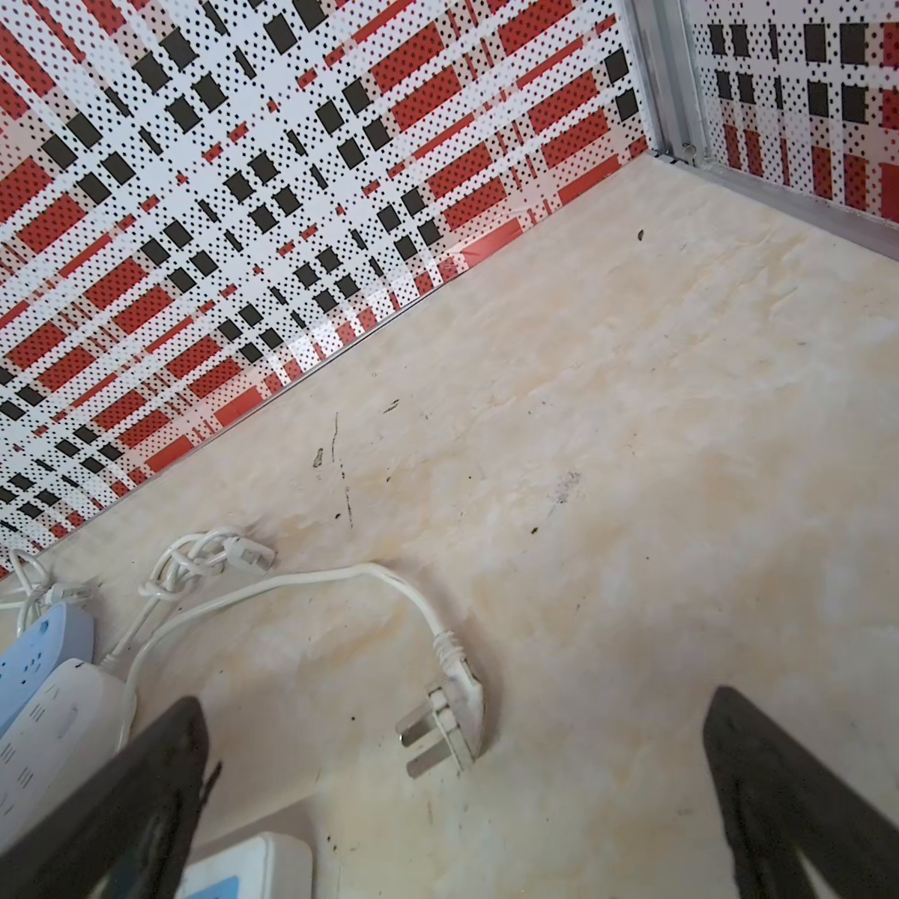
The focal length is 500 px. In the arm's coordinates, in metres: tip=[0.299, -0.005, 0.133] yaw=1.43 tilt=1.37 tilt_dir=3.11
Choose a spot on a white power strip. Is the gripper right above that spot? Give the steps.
White power strip: pixel (58, 741)
Where the gripper would land: (627, 873)
Gap right in the image ≈ -0.328 m
Gap up in the image ≈ 0.090 m
Image right, in the arm's axes = (cos(yaw), sin(yaw)) = (cos(1.43), sin(1.43)) = (0.140, 0.990)
Image up, in the arm's axes = (-sin(yaw), cos(yaw)) = (-0.990, 0.140)
Move = gap right × image right + gap up × image up = -0.328 × (0.140, 0.990) + 0.090 × (-0.990, 0.140) = (-0.135, -0.312) m
Goal = tip + move = (0.299, -0.005) + (-0.135, -0.312) = (0.164, -0.317) m
Distance to move = √((-0.135)² + (-0.312)²) = 0.340 m
Lined up (within 0.02 m)? 0.340 ≥ 0.02, so no
